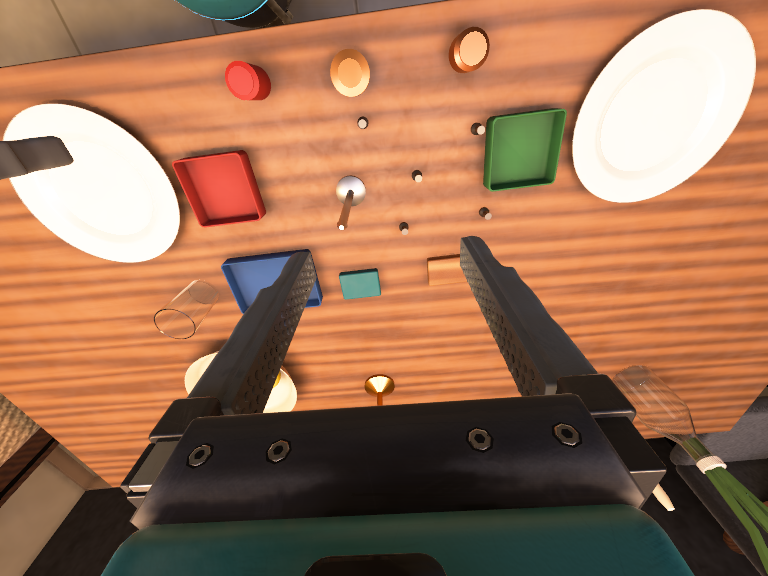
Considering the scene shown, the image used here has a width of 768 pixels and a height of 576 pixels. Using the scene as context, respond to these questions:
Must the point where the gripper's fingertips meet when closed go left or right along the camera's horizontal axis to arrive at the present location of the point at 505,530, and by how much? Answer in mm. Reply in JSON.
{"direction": "right", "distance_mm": 16}

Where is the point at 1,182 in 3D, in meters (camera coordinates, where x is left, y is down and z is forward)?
(0.649, -0.179, 0.513)

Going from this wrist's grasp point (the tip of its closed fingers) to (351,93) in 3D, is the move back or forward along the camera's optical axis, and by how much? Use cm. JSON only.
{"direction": "forward", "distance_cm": 27.5}

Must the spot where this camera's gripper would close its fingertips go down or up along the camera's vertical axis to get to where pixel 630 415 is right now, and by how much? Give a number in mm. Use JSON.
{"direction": "down", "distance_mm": 44}

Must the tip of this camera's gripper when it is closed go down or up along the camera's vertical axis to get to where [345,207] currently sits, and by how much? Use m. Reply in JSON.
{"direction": "up", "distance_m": 0.098}

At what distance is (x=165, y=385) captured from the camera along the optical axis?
30.84 inches

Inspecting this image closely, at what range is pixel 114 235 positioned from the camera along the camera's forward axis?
0.560 meters

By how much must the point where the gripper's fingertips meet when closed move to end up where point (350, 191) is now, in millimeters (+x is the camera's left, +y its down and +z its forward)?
(57, -146, 340)

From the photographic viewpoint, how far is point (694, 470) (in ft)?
4.950

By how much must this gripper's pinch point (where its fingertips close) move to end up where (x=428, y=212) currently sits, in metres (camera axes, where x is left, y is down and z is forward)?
(-0.081, -0.123, 0.393)

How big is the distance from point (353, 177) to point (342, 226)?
0.177m

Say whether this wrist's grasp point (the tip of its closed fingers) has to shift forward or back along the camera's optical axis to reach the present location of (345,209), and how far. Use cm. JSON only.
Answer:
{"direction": "forward", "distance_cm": 25.6}

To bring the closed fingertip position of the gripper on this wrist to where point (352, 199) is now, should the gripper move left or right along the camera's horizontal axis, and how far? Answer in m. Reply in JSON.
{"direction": "left", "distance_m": 0.052}

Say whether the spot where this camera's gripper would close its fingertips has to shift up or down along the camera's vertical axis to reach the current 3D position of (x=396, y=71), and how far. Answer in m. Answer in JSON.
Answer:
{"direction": "up", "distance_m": 0.303}

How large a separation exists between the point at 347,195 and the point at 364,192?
5.2 cm

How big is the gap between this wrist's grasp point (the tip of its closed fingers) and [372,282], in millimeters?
449

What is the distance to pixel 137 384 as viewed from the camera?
2.554 ft

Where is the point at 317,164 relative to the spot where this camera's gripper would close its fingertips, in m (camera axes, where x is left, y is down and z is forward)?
(0.114, -0.192, 0.344)

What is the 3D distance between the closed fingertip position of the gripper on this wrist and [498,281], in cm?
6.8
